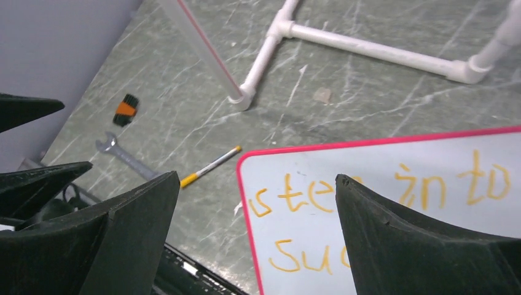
What's the remaining forward stroke to the whiteboard at column 447, row 173? 7.9 centimetres along the approach axis.
Tell me whether the whiteboard at column 447, row 173 is left or right of the end effector. Right, no doubt.
what's the side-to-side gap from the fingers to the yellow marker at column 190, row 178 Approximately 14.1 centimetres to the left.
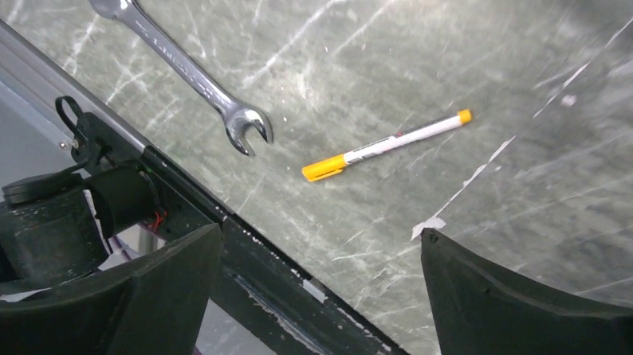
What's the remaining forward stroke to the yellow marker at column 320, row 170? 12.2 centimetres along the approach axis.
Tell me whether the steel wrench at column 242, row 115 is left or right of the end effector. Left, no doubt.
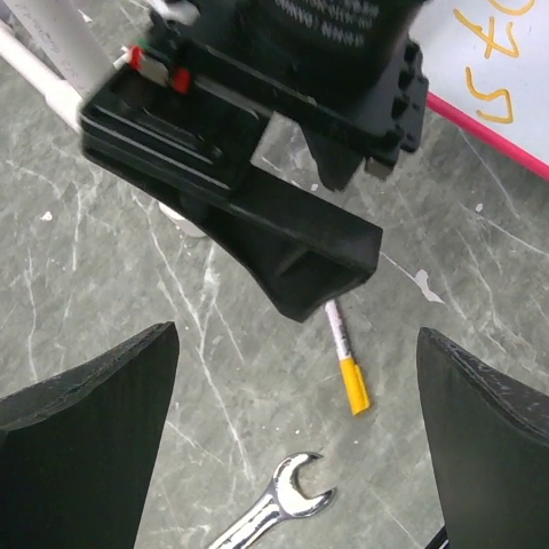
What's the remaining forward stroke to the steel wrench at column 283, row 503? 1.5 centimetres along the approach axis.
Tell me whether the yellow marker at column 359, row 400 is left or right of the end effector. Right, no doubt.
